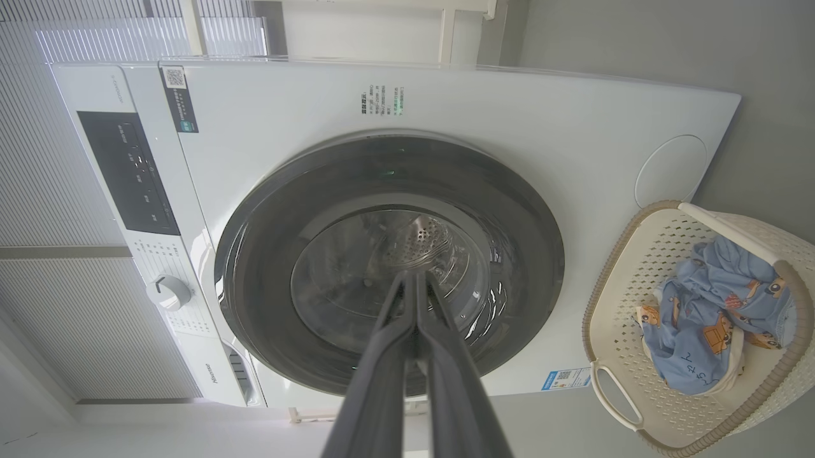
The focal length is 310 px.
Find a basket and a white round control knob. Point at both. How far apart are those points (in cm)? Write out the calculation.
Basket: pixel (683, 422), depth ≈ 40.8 cm
White round control knob: pixel (168, 291), depth ≈ 44.9 cm
Offset across the image ≈ 74.6 cm
Depth offset = 44.9 - 40.8 = 4.1 cm
Distance = √(offset across the image² + depth offset²) = √(74.6² + 4.1²) = 74.7 cm
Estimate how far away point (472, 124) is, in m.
0.366
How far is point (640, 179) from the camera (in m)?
0.426
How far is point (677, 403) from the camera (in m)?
0.436
